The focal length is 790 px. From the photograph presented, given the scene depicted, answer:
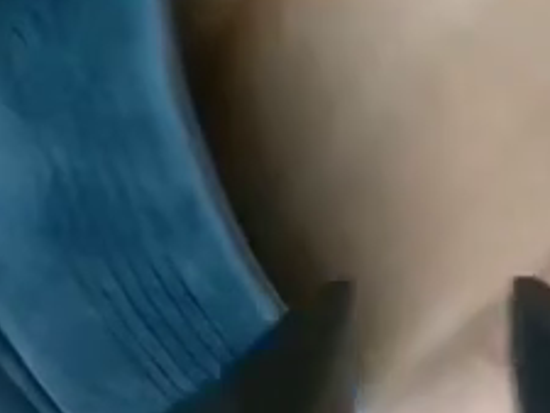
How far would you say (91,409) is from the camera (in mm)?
167

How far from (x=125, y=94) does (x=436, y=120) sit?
0.056m

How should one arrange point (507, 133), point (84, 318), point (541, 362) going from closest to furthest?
point (541, 362)
point (507, 133)
point (84, 318)

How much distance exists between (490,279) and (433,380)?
0.107ft

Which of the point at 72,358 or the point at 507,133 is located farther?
the point at 72,358

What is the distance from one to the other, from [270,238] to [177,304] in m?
0.042

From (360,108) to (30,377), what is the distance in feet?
0.290

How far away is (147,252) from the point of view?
0.149m

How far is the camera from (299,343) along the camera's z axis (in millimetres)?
83

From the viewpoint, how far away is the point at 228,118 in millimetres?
178

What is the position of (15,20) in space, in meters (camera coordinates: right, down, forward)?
(-0.049, -0.035, 0.155)

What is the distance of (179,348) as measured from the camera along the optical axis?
152 millimetres

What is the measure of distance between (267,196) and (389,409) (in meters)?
0.057

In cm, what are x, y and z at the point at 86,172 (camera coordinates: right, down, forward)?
(-3.4, -0.6, 15.1)

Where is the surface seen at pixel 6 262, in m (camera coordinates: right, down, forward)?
(-0.053, 0.011, 0.166)

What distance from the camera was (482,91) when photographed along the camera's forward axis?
13.5 cm

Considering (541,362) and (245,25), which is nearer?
(541,362)

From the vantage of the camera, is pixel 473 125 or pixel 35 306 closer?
pixel 473 125

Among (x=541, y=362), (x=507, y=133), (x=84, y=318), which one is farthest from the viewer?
(x=84, y=318)

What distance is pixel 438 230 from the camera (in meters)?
0.153

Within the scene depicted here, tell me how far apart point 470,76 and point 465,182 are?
0.021 m

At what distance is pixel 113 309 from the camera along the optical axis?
0.511 feet

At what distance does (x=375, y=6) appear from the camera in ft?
0.464
